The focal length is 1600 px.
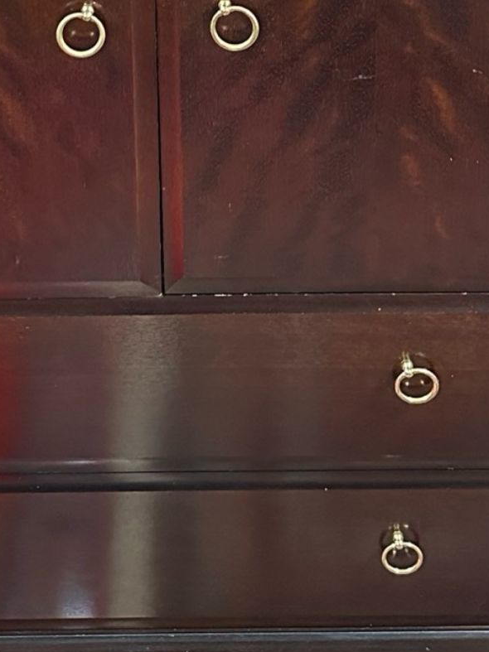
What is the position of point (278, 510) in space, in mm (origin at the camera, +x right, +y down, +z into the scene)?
(32, 174, 1547)

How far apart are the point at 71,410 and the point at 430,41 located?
1.56ft

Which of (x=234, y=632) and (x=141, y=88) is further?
(x=234, y=632)

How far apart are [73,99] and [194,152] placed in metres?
0.11

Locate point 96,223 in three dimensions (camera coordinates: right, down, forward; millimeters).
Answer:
(-127, -88, 1371)

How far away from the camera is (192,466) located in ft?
4.98

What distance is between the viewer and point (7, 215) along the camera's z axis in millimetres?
1363

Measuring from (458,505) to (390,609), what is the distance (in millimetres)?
135

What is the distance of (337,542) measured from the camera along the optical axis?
1.57 metres

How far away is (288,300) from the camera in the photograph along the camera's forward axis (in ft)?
4.69

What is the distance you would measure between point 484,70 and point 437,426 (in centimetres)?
36

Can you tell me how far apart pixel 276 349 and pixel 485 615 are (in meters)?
0.37

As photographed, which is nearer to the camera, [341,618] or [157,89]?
[157,89]

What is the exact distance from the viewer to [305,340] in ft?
4.76

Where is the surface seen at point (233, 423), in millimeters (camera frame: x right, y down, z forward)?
(-11, 89, 1494)

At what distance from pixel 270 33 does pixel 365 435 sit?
42 centimetres

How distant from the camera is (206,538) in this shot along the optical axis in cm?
156

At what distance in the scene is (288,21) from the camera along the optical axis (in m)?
1.27

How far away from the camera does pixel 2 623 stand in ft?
5.29

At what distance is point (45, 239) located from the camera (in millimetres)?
1377
